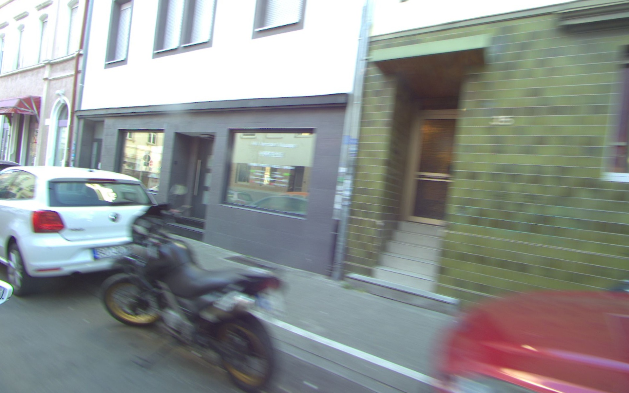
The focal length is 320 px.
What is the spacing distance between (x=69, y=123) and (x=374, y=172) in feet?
38.3

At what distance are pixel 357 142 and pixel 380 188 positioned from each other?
0.88 metres

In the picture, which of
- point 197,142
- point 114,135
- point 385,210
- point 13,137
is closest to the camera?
point 385,210

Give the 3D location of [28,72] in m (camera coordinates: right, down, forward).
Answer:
(-12.20, -5.43, 13.71)

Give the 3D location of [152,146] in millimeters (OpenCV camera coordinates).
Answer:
(-4677, -1619, 9237)

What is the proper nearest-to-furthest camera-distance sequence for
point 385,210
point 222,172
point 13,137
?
point 385,210
point 222,172
point 13,137

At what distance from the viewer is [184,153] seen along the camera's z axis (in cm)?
851

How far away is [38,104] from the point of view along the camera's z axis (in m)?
12.6

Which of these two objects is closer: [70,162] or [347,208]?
[347,208]

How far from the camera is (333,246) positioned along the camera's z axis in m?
5.56

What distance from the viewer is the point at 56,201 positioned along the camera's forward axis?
12.0ft

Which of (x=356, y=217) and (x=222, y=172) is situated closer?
(x=356, y=217)

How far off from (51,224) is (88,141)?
911 centimetres

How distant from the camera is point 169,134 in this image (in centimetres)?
827

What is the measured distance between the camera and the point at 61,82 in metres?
12.0

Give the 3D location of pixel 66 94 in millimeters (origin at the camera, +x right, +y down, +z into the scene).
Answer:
(-9046, -3861, 11721)

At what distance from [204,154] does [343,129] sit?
438 centimetres

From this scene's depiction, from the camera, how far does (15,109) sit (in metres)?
12.1

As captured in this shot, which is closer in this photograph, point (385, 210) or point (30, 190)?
point (30, 190)

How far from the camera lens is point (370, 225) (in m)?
5.35

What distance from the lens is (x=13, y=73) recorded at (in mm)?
14394

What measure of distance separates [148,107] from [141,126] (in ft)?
2.25

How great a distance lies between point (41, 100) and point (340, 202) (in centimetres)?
1355
